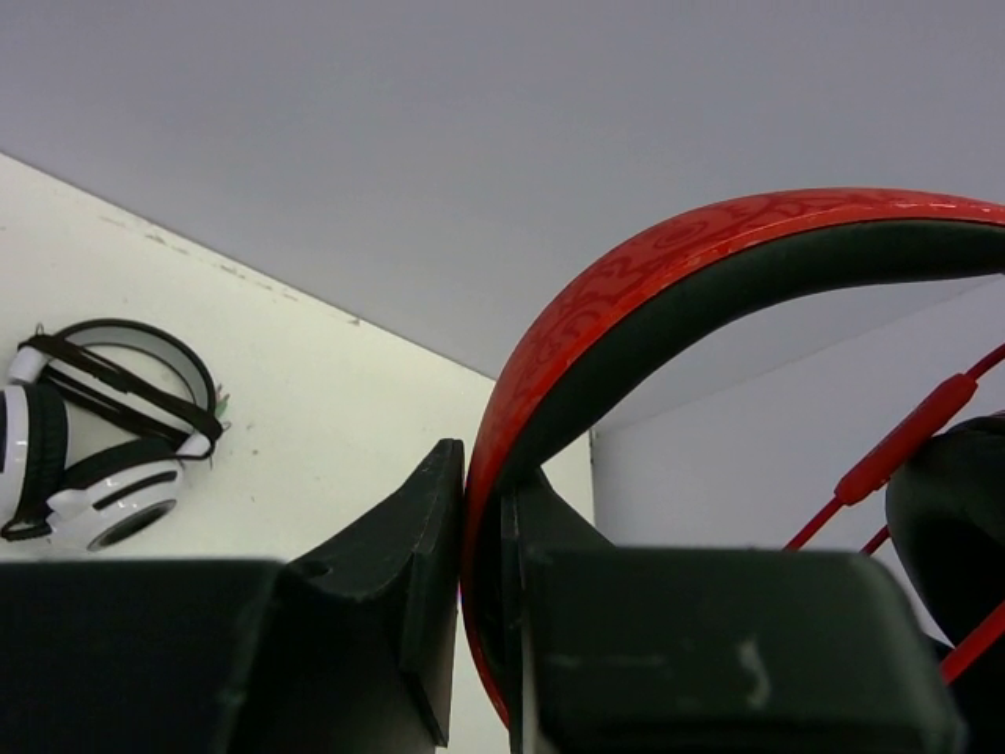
Hey, how wide's the headband located at 71,344? Tell me briefly.
=> 9.1 cm, roughly.
what depth is the headband located at 71,344 at
Tell me briefly.
=> Somewhere near 47.9 cm.
